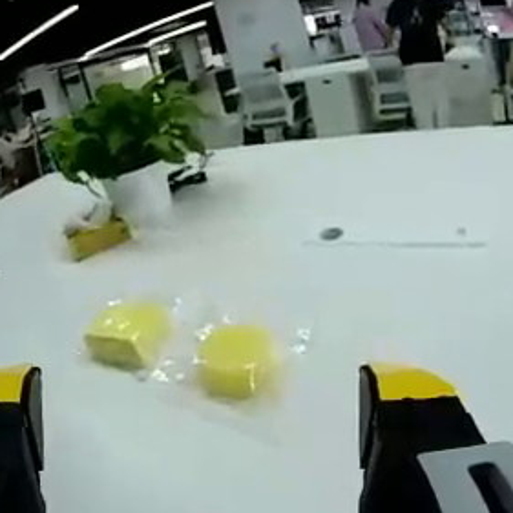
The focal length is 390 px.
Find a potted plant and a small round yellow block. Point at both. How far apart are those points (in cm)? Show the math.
Potted plant: at (114, 143), depth ≈ 72.4 cm
Small round yellow block: at (240, 362), depth ≈ 34.6 cm
Difference in the image plane ≈ 33.4 cm
Depth difference = 72.4 - 34.6 = 37.8 cm
Straight-line distance = √(difference in the image plane² + depth difference²) = √(33.4² + 37.8²) = 50.4 cm
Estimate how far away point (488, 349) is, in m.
0.279
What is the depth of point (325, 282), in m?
0.484
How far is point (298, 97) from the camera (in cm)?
326.5
